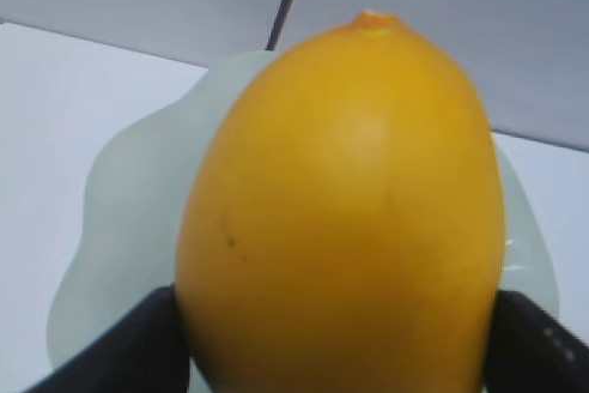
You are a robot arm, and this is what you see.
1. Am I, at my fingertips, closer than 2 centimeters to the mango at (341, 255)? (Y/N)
N.
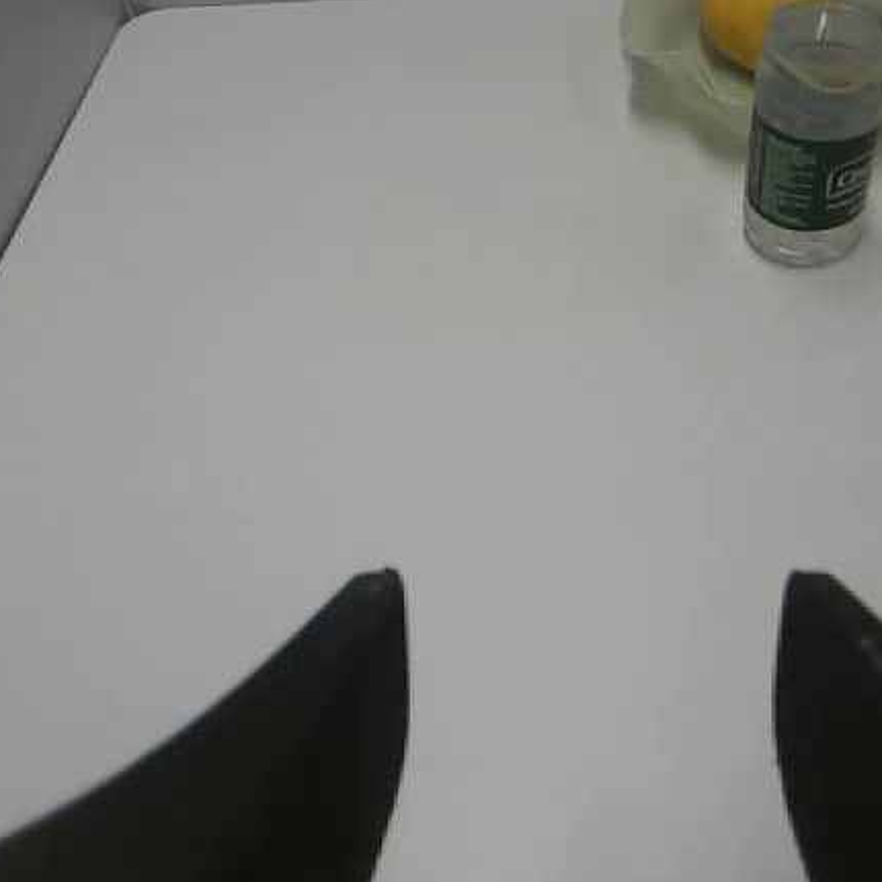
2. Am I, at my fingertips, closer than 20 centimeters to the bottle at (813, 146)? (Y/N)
N.
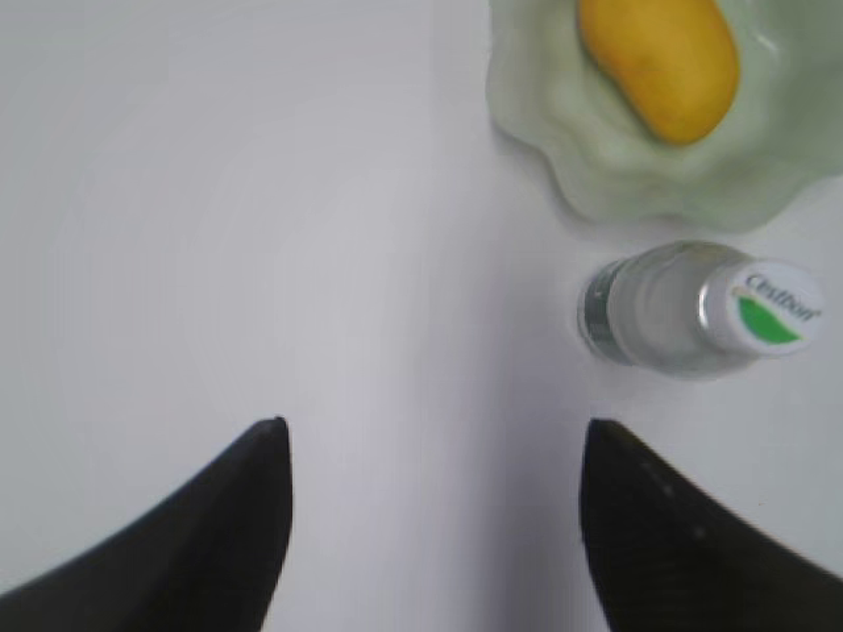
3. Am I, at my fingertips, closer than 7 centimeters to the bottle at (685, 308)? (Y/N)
N.
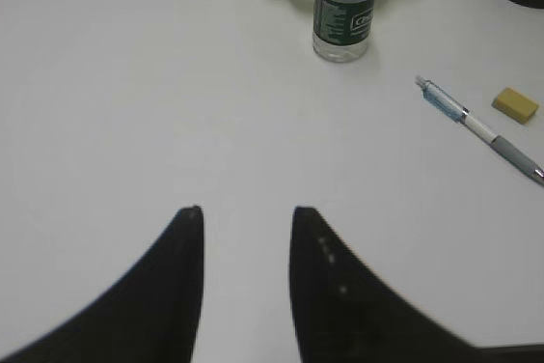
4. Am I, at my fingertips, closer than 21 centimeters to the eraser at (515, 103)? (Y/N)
N.
